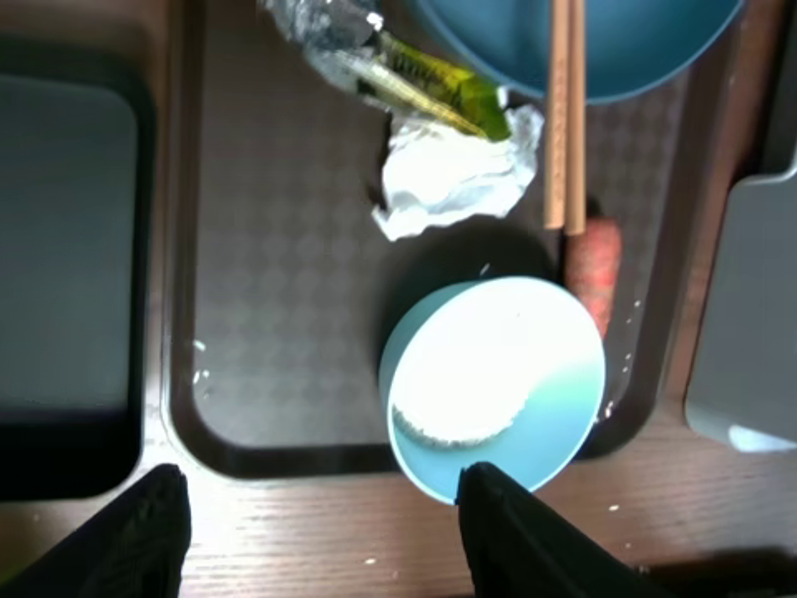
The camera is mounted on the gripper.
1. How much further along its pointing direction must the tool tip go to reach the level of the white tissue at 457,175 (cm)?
18.1 cm.
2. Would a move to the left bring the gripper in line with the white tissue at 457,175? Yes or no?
No.
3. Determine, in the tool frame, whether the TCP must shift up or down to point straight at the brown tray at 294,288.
Down.
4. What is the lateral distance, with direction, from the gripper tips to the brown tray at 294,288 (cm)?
1.2 cm left.
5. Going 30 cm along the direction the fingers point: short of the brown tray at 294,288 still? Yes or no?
No.
